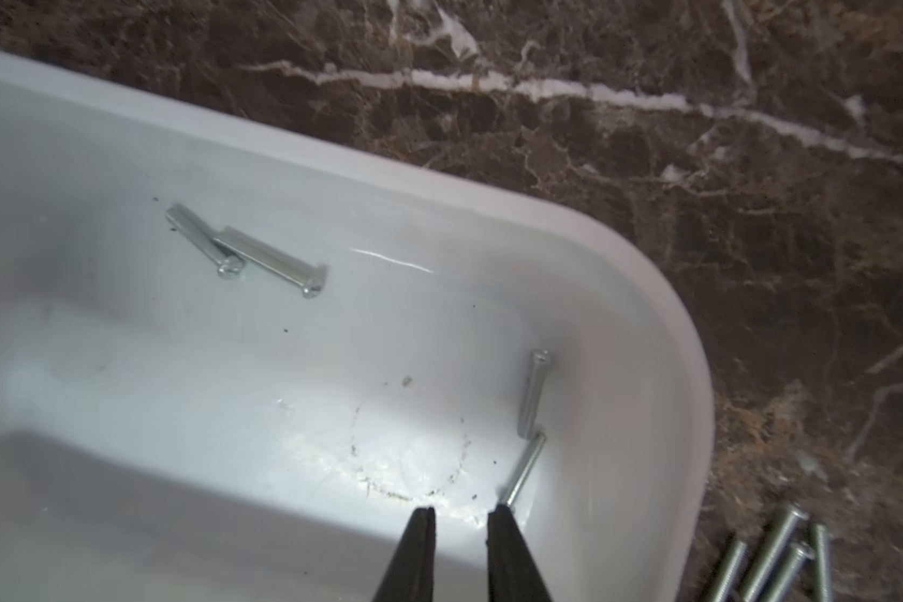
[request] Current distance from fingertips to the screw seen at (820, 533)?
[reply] about 157 millimetres
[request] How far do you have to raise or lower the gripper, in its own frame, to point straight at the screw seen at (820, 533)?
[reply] down 47 millimetres
